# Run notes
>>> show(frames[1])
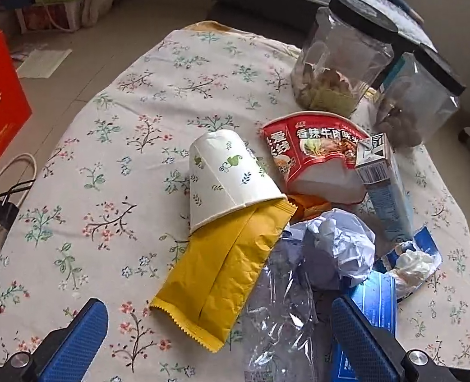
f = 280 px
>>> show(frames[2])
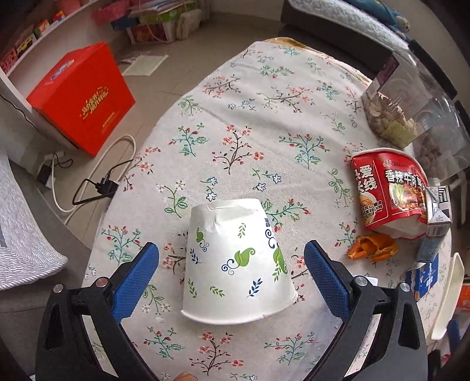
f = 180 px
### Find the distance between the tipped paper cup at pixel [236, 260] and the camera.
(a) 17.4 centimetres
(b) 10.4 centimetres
b

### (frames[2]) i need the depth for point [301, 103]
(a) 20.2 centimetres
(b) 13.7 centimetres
a

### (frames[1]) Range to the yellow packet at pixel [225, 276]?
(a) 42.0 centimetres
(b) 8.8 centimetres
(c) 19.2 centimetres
c

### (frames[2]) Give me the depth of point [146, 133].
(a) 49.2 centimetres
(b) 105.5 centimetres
a

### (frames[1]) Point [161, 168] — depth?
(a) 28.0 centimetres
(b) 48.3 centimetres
a

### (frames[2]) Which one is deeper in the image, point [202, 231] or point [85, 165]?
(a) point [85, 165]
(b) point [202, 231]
a

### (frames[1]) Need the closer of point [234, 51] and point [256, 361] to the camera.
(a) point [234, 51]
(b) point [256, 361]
b

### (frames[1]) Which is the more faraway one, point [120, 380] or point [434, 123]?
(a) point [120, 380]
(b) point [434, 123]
b

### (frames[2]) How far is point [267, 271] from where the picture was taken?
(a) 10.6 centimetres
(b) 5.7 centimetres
a

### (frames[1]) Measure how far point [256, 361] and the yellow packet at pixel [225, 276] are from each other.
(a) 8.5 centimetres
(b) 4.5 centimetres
a

